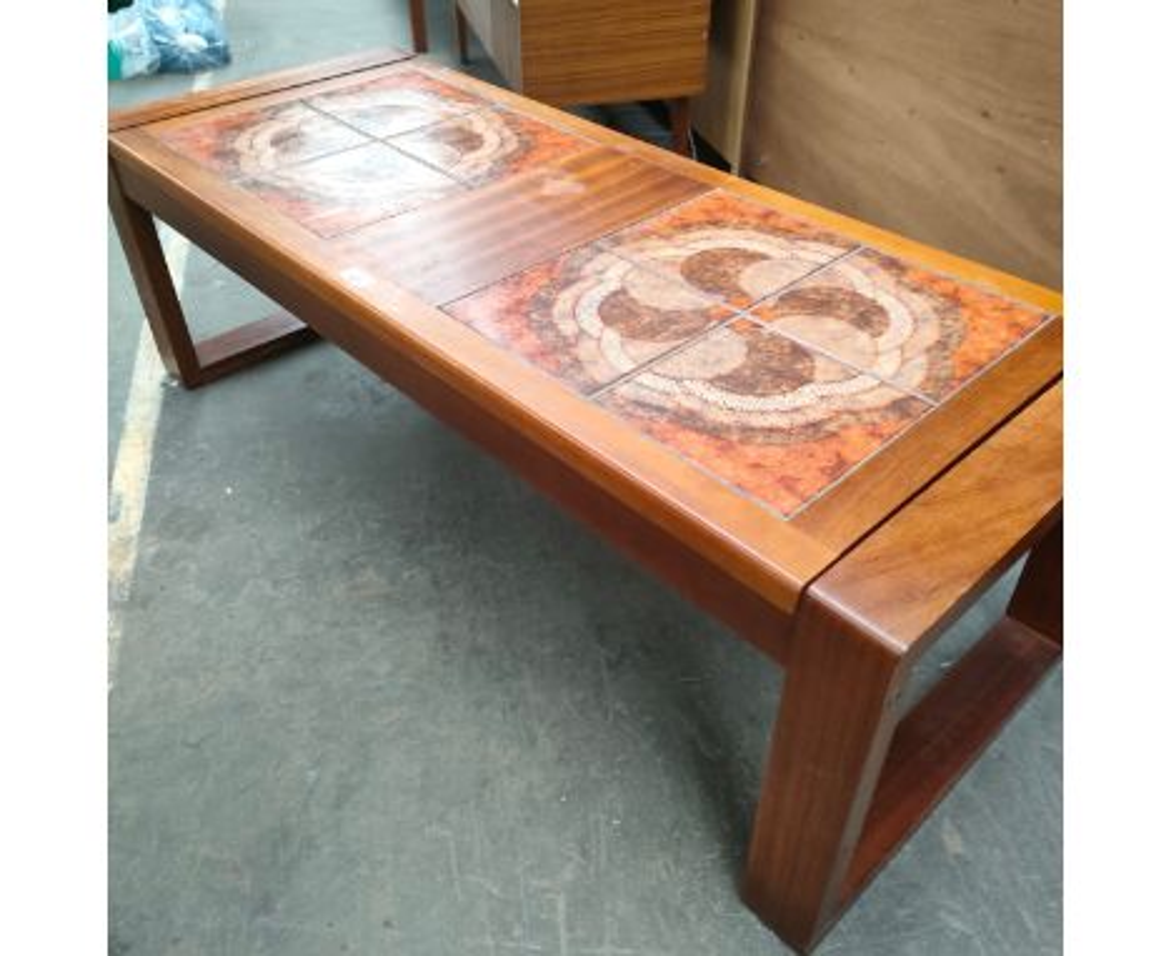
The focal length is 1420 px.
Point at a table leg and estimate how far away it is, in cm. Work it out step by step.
Position in the image: (171, 309)
Endpoints: (108, 168), (246, 366)
Span in the image = √((246 - 108)² + (366 - 168)²) = 241 px
Real span ≈ 38.0 cm
Depth = focal length · real span / span in the image = 1420 · 38.0 / 241 = 223.9 cm
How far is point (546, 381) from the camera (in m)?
1.375
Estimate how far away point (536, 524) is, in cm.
194.6
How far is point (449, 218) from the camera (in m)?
1.687
